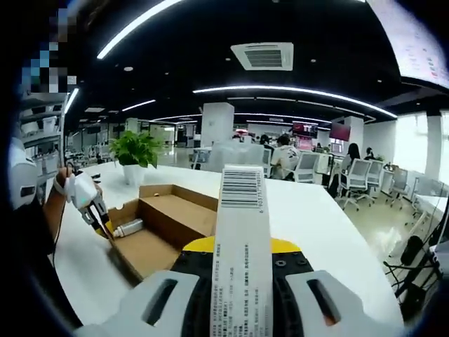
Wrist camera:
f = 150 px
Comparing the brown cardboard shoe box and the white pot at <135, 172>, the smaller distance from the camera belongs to the brown cardboard shoe box.
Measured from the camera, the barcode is 8.9 cm away.
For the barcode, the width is 2.1 cm.
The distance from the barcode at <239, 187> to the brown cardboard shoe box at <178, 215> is 31.0 cm.
